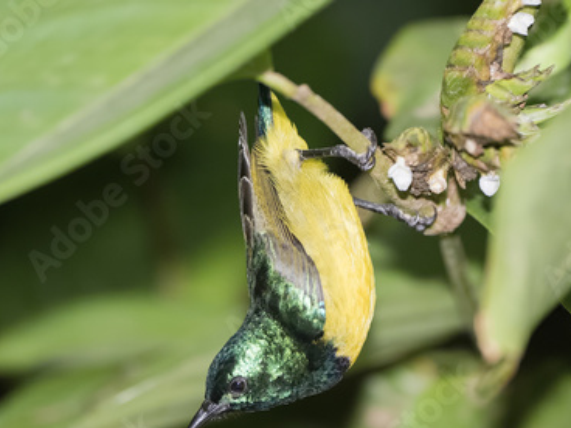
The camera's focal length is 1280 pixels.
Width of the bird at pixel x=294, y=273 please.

Approx. 3.2 cm

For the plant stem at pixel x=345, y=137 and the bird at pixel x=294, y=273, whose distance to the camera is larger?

The bird

